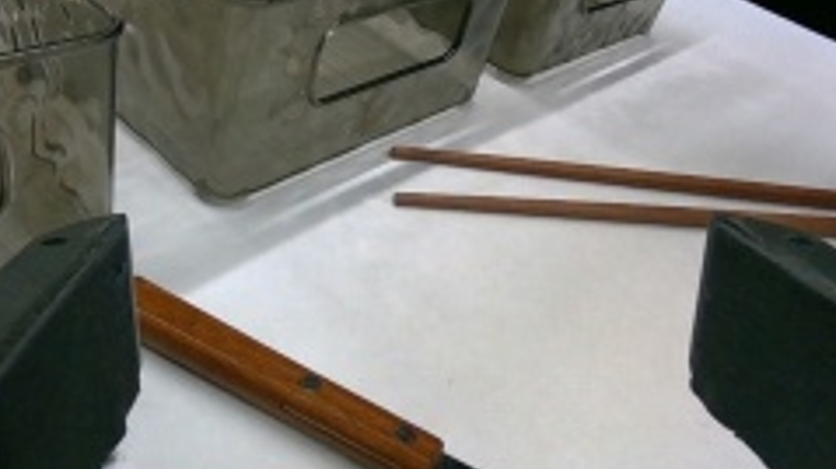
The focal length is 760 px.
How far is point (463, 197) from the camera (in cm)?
28.4
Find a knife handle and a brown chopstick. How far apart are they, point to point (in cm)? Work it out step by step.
Knife handle: pixel (183, 334), depth ≈ 20.0 cm
Brown chopstick: pixel (746, 190), depth ≈ 33.1 cm
Gap across the image ≈ 22.0 cm
Depth gap = 33.1 − 20.0 = 13.1 cm
Distance = √(gap across the image² + depth gap²) = √(22.0² + 13.1²) = 25.6 cm
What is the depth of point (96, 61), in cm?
18.2
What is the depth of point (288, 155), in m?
0.265
